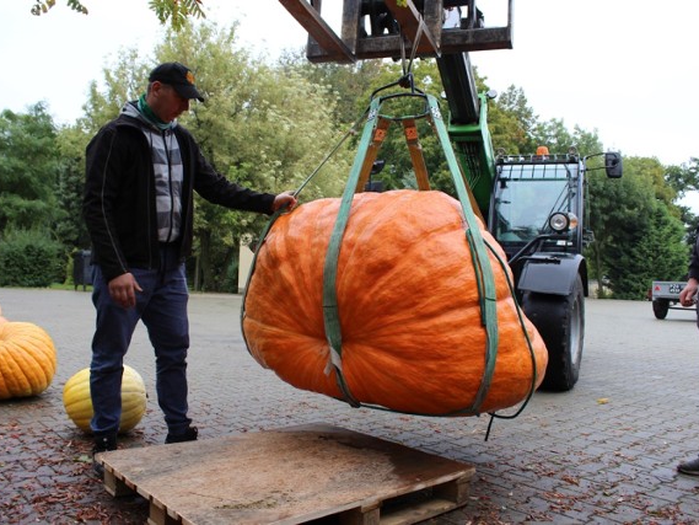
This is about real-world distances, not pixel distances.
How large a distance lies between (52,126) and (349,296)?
115 ft

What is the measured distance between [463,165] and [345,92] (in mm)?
36937

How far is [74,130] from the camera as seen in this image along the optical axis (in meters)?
24.9

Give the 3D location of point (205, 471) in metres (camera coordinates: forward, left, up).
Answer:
(3.01, 0.65, -0.94)

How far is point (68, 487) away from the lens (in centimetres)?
341

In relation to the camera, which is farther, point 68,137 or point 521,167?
point 68,137

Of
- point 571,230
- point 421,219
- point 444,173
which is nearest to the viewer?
point 421,219

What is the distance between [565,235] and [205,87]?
735 inches

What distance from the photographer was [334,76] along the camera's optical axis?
4418cm

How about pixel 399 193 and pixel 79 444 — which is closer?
pixel 399 193

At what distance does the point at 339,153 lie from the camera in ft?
87.8

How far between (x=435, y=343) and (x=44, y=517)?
76.4 inches

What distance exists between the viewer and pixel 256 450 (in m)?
3.38

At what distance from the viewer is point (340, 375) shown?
10.0 feet

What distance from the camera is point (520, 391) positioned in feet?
10.1

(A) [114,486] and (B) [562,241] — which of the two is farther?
(B) [562,241]

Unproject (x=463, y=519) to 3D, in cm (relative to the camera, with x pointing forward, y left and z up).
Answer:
(313, -53, -120)

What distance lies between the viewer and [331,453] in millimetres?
3374

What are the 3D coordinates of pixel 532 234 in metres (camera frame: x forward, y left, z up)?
(7.54, -2.05, 0.32)

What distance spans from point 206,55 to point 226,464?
22387 millimetres

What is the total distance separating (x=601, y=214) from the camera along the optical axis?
34.3m

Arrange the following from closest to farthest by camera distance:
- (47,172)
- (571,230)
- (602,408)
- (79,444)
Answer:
(79,444) → (602,408) → (571,230) → (47,172)

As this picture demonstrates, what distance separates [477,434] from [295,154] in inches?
801
